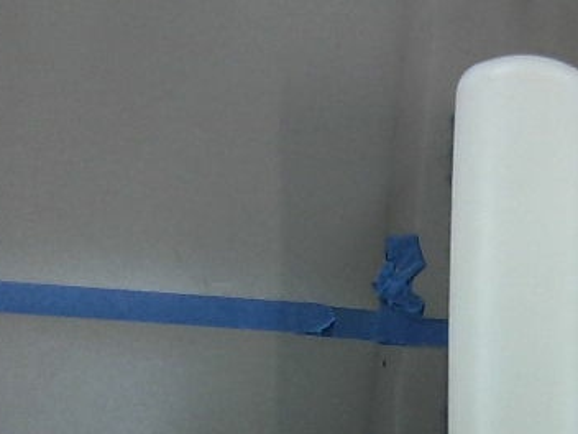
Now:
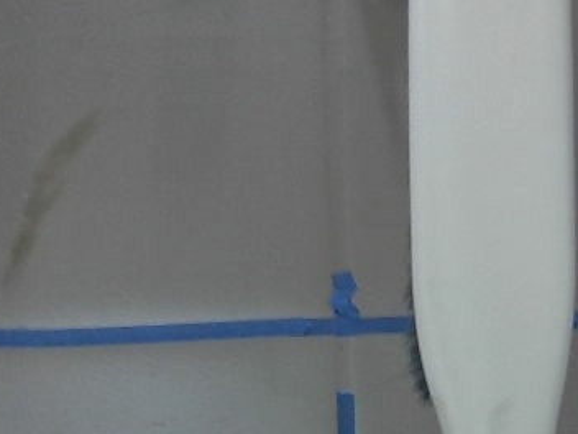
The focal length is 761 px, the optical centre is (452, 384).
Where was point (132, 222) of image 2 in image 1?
[48, 103]
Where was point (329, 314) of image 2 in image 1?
[369, 303]
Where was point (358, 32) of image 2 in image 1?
out of view
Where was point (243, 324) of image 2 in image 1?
[218, 302]
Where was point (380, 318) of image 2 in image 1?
hidden
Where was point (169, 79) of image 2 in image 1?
out of view
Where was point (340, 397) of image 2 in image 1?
out of view
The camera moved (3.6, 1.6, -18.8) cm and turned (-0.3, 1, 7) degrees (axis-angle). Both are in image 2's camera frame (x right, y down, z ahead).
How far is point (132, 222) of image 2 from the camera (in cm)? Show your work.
Match in image 1: (48, 103)
Lens distortion: small
With the camera's turn undone = (48, 103) rotated by (0.3, -1, -7) degrees = (-2, 148)
Shift in x = -2 - 132 = -134 px
Pixels from centre = -2 - 452 = -454 px
Depth = (focal length · move right - pixels from centre · move ahead) / shift = (761 · 3.6 - (-454) · (-18.8)) / (-134) = (2739.6 - 8535.2) / (-134) = -5795.6 / (-134) = 43.3 cm
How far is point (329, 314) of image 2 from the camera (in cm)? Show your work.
Match in image 1: (369, 303)
Lens distortion: small
With the camera's turn undone = (369, 303) rotated by (0.3, -1, -7) degrees = (346, 310)
Shift in x = 346 - 329 = 17 px
Pixels from centre = 346 - 452 = -106 px
Depth = (focal length · move right - pixels from centre · move ahead) / shift = (761 · 3.6 - (-106) · (-18.8)) / 17 = (2739.6 - 1992.8) / 17 = 746.8 / 17 = 43.9 cm
